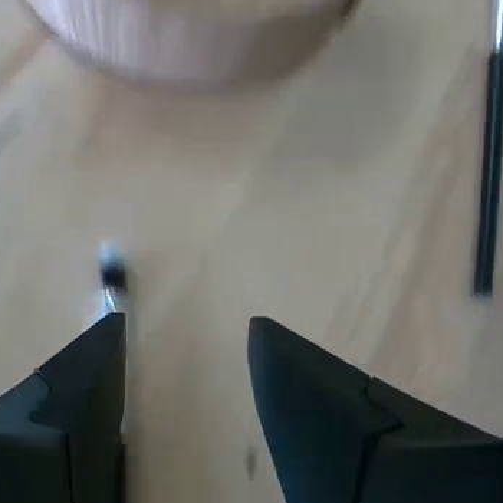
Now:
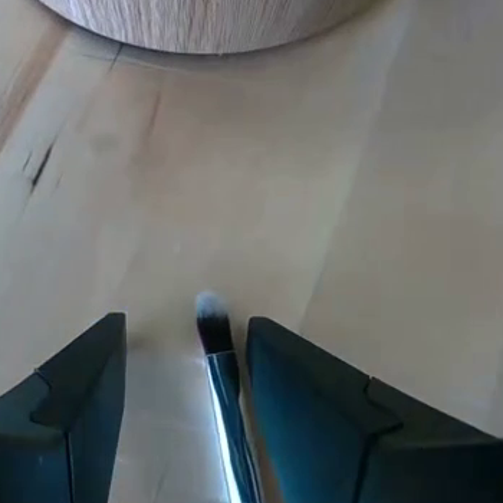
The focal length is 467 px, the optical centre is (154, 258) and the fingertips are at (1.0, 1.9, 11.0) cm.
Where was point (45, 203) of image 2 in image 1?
[6, 166]
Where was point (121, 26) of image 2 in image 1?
[95, 45]
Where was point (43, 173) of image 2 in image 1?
[10, 144]
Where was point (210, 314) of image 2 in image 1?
[111, 263]
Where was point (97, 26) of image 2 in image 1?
[73, 40]
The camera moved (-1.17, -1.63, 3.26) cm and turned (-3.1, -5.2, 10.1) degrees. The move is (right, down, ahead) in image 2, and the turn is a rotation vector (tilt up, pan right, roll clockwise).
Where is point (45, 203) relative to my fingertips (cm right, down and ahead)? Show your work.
Same point in image 1: (6, 166)
Lens distortion: small
Corrected for the turn = (6, 166) rotated by (3.1, 5.2, -10.1) degrees = (34, 166)
Disparity in y = 166 - 203 = -37 px
Pixels from centre = 166 - 258 = -92 px
Depth = (focal length · move down - pixels from centre · move ahead) / disparity = (467 · (-1.63) - (-92) · 3.26) / (-37) = (-761.21 - (-299.92)) / (-37) = -461.29 / (-37) = 12.5 cm
Right of the camera = (x - centre x) · depth / focal length = (45 - 154) · 12.5 / 467 = -2.9 cm
Down from the camera = (y - centre y) · depth / focal length = (203 - 258) · 12.5 / 467 = -1.5 cm
Offset = (right, down, depth) - fingertips = (-2.9, -1.5, 12.5) - (1.0, 1.9, 11.0) = (-3.9, -3.4, 1.5) cm
Between the fingers? no
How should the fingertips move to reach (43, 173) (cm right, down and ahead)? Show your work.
Same point in image 1: (10, 144)
Lens distortion: small
Corrected for the turn = (10, 144) rotated by (3.1, 5.2, -10.1) degrees = (34, 143)
Disparity in y = 143 - 173 = -30 px
Pixels from centre = 143 - 258 = -115 px
Depth = (focal length · move down - pixels from centre · move ahead) / disparity = (467 · (-1.63) - (-115) · 3.26) / (-30) = (-761.21 - (-374.9)) / (-30) = -386.31 / (-30) = 12.9 cm
Right of the camera = (x - centre x) · depth / focal length = (43 - 154) · 12.9 / 467 = -3.1 cm
Down from the camera = (y - centre y) · depth / focal length = (173 - 258) · 12.9 / 467 = -2.3 cm
Offset = (right, down, depth) - fingertips = (-3.1, -2.3, 12.9) - (1.0, 1.9, 11.0) = (-4.1, -4.2, 1.9) cm
Between the fingers? no
